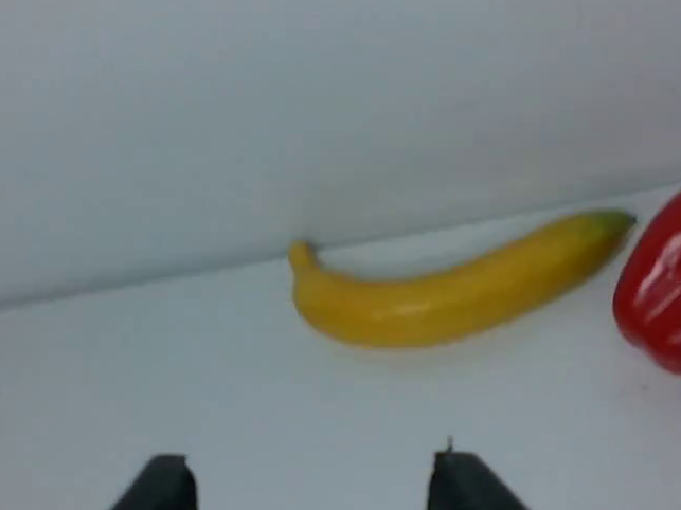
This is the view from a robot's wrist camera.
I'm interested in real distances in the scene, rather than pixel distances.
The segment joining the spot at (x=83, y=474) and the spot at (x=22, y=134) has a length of 7 in.
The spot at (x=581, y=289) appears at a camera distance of 20 in.
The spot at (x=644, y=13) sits 17 in from the camera.
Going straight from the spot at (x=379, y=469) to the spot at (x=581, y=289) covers 6 in.
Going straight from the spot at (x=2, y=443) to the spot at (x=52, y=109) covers 8 in.
